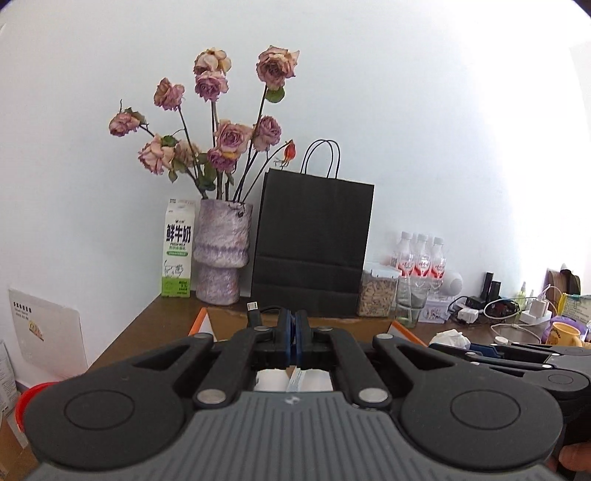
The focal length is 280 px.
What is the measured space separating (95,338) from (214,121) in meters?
0.781

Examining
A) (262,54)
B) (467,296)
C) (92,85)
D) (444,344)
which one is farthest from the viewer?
(467,296)

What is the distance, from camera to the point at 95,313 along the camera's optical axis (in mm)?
701

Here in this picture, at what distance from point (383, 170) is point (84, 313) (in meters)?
1.039

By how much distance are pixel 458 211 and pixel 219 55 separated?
818 millimetres

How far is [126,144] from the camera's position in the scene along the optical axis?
64.6 cm

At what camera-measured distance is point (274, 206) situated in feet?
2.031

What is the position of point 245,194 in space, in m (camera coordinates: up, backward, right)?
(0.134, -0.689, -0.122)

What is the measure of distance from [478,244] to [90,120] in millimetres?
1350

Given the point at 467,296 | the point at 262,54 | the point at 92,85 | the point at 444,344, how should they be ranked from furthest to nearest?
the point at 467,296 → the point at 92,85 → the point at 262,54 → the point at 444,344

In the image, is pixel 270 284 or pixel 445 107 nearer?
pixel 270 284

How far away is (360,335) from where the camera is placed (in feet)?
1.511

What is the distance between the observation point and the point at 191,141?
0.667 metres

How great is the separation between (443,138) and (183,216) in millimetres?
807

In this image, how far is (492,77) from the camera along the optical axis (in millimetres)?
737

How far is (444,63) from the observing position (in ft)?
2.331

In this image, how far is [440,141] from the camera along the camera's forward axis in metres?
0.747

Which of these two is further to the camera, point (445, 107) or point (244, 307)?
point (445, 107)

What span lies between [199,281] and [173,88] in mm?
444

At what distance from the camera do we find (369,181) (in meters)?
0.740

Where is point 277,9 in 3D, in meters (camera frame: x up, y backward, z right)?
(0.748, -0.628, -0.048)

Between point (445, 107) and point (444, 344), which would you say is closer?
point (444, 344)

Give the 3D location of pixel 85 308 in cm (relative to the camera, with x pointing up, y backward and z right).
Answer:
(-19.6, -69.3, -67.5)
